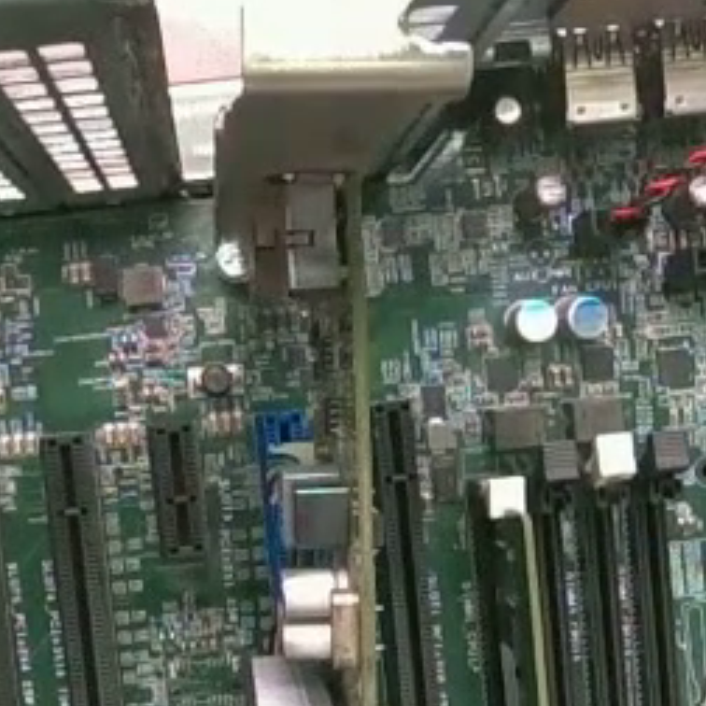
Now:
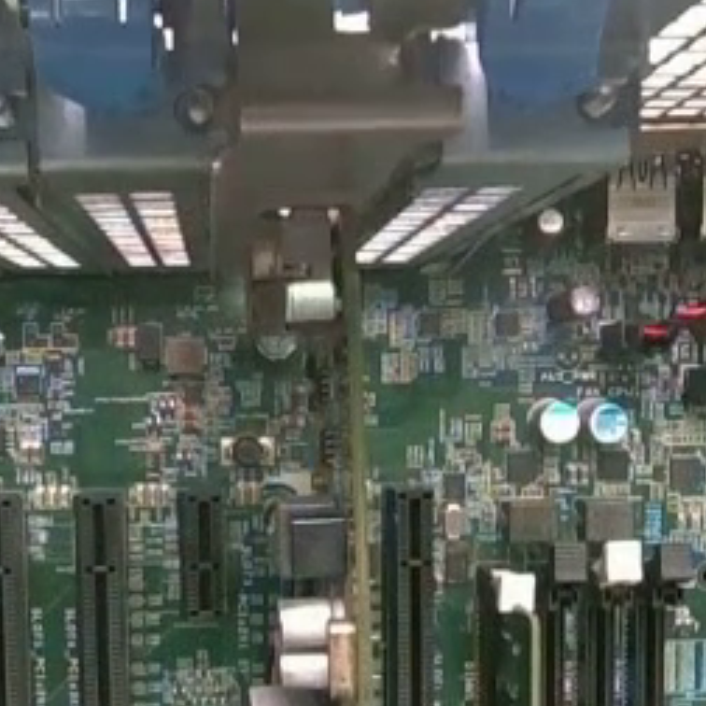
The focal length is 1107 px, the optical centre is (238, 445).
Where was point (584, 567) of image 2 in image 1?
[575, 465]
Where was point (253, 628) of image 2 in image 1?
[238, 565]
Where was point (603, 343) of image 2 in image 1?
[575, 236]
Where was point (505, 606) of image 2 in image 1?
[496, 512]
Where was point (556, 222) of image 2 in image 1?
[513, 111]
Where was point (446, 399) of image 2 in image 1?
[417, 308]
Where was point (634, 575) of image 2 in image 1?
[628, 468]
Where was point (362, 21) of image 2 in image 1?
out of view
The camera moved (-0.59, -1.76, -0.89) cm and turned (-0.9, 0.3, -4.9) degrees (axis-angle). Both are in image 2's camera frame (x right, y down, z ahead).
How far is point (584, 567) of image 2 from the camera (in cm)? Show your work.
Match in image 1: (575, 465)
Lens distortion: small
Corrected for the turn = (575, 465) rotated by (0.9, -0.3, 4.9) degrees = (566, 476)
Parallax in y = 476 − 567 = -91 px
Pixels from centre = 476 − 445 = 31 px
Depth = (focal length × move down − pixels from centre × move ahead) / parallax = (1107 × (-1.76) − 31 × (-0.89)) / (-91) = (-1948.32 − (-27.59)) / (-91) = -1920.73 / (-91) = 21.1 cm
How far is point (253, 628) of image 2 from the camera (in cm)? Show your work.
Match in image 1: (238, 565)
Lens distortion: small
Corrected for the turn = (238, 565) rotated by (0.9, -0.3, 4.9) degrees = (223, 547)
Parallax in y = 547 − 628 = -81 px
Pixels from centre = 547 − 445 = 102 px
Depth = (focal length × move down − pixels from centre × move ahead) / parallax = (1107 × (-1.76) − 102 × (-0.89)) / (-81) = (-1948.32 − (-90.78)) / (-81) = -1857.54 / (-81) = 22.9 cm
